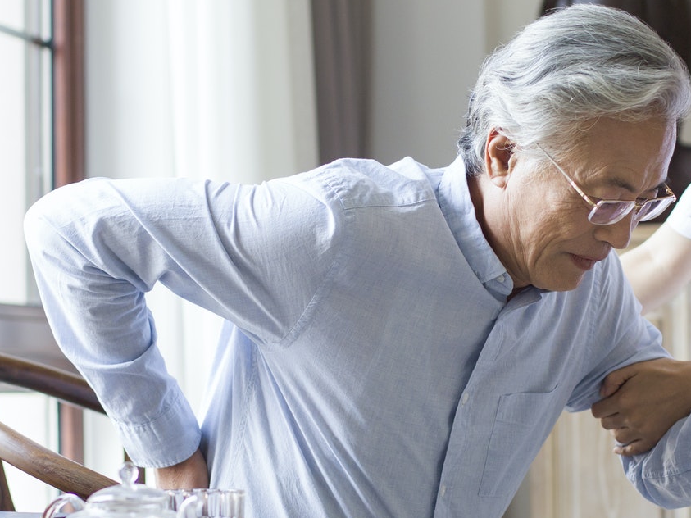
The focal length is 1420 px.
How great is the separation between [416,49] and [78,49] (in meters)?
0.83

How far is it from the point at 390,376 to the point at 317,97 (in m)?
1.41

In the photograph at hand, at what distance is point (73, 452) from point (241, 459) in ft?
3.22

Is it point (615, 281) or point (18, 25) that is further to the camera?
point (18, 25)

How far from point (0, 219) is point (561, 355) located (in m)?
1.06

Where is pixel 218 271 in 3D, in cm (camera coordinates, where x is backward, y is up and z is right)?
(-135, -1, -12)

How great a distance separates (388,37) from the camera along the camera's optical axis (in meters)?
3.01

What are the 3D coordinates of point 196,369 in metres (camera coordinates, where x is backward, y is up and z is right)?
(-2.29, -0.18, -0.24)

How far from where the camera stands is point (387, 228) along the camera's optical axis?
1.40m

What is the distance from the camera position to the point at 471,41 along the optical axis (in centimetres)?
293

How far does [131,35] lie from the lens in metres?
2.40

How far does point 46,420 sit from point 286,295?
3.56ft

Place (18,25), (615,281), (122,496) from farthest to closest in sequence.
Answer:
(18,25)
(615,281)
(122,496)

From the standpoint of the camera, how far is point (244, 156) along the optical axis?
2.33m

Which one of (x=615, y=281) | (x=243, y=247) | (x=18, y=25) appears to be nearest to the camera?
(x=243, y=247)

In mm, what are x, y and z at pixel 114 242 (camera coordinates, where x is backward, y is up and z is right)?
(-1363, 16, -221)

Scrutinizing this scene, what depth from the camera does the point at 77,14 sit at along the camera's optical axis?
242 centimetres

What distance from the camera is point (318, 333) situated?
4.57ft

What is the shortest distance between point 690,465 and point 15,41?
1.32 meters

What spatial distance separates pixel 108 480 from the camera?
1378 mm

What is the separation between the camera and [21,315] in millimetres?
2217

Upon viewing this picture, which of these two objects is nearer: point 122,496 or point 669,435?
point 122,496

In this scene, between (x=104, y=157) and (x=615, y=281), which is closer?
(x=615, y=281)
